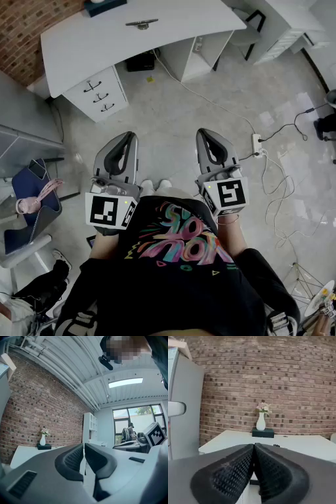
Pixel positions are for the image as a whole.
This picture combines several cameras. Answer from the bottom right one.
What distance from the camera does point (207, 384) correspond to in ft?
4.15

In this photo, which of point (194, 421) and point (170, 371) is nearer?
point (170, 371)

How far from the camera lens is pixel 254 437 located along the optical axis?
1149mm

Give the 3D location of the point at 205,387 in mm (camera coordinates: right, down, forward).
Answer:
(-667, -431, 1274)

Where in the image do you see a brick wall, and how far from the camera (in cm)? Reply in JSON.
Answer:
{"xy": [292, 377], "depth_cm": 116.1}

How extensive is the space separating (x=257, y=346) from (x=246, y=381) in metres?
0.54

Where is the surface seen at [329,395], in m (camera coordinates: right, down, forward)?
(1.089, -0.291, 1.159)

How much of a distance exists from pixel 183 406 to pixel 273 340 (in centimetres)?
148.2

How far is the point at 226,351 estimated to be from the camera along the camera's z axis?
1.17m

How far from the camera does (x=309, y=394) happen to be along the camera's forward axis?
1.18 m

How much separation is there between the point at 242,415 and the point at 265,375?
0.61 m

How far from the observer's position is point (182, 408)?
0.17 meters

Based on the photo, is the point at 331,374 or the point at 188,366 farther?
the point at 331,374

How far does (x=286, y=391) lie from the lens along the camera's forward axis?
3.931ft

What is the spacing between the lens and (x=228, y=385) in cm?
124.2

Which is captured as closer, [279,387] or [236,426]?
[279,387]

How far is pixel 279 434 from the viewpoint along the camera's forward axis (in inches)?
50.84

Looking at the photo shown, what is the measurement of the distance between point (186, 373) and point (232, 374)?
0.58 meters
